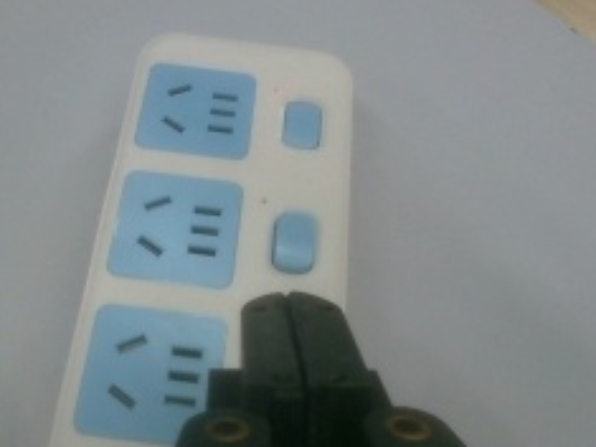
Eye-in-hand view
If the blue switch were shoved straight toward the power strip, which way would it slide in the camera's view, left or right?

Left

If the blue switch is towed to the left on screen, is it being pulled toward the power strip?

Yes

